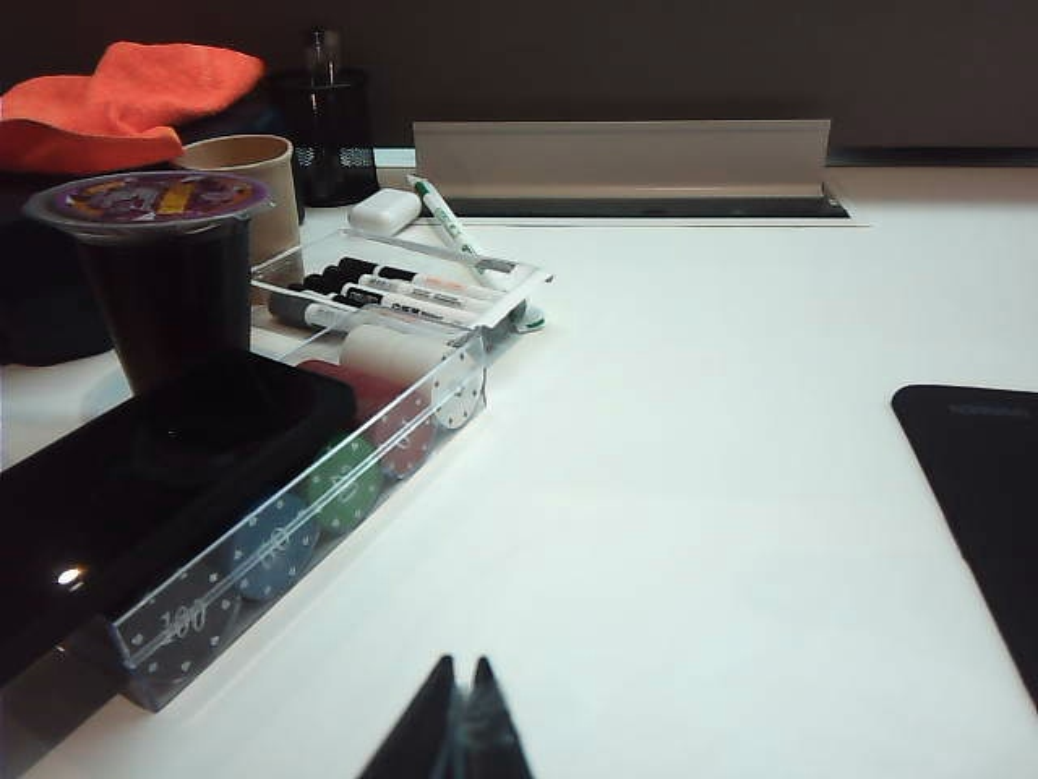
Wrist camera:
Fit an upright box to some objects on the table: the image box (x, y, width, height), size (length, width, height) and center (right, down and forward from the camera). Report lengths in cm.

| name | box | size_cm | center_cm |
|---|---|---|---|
| clear plastic chip tray | [110, 336, 375, 375] | [19.4, 1.0, 3.9] | [-7.0, 4.3, 29.9] |

